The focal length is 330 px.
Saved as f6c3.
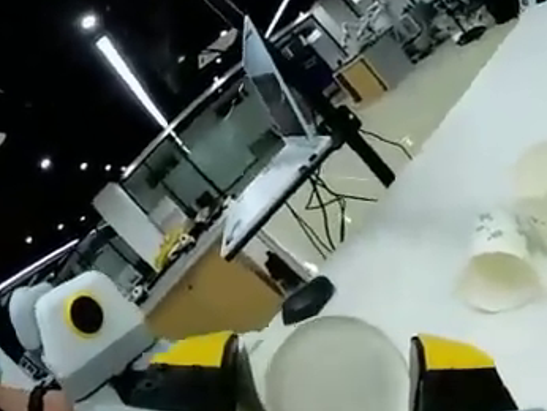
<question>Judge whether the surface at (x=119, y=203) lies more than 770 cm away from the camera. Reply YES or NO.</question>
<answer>NO</answer>
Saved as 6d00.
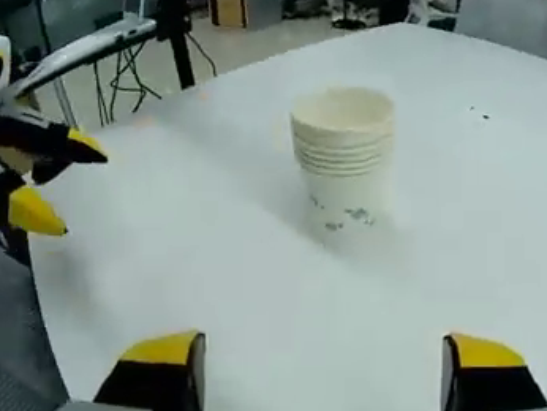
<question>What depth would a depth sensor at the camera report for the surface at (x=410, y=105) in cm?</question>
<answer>46.8 cm</answer>
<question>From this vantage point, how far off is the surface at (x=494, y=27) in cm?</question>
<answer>75.8 cm</answer>
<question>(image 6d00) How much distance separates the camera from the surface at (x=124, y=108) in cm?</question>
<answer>251.8 cm</answer>
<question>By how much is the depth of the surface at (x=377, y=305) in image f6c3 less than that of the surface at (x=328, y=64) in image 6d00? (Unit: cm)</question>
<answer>26.6 cm</answer>
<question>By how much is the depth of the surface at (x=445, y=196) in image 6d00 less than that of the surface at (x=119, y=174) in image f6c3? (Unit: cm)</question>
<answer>474.6 cm</answer>
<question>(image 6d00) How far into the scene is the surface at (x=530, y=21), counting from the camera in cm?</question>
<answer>65.9 cm</answer>
